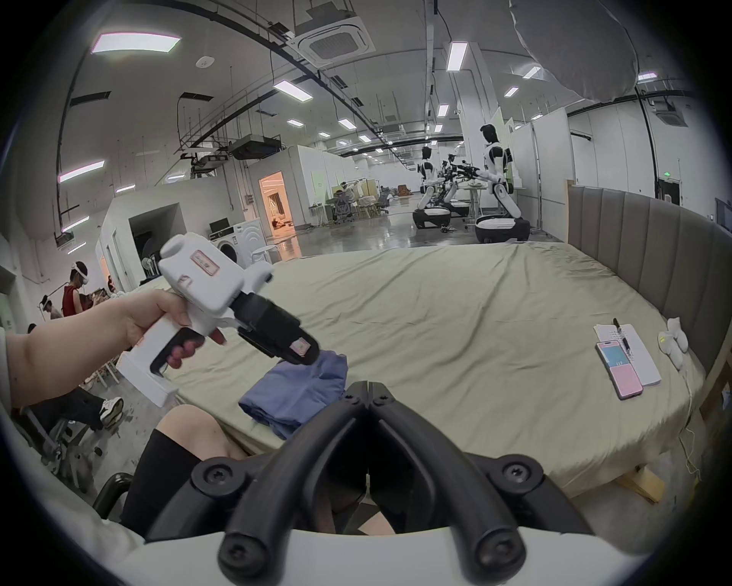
Need the closer of the spot at (470,414) and the spot at (417,144) to the camera. the spot at (470,414)
Need the closer of the spot at (403,304) and the spot at (244,232) to the camera. the spot at (403,304)
Need the closer of the spot at (492,390) and the spot at (390,157) to the camera. the spot at (492,390)
Depth to the spot at (225,279), please. around 21.8cm
Please determine how far apart the spot at (225,279) and the spot at (417,144) are. around 908.1cm
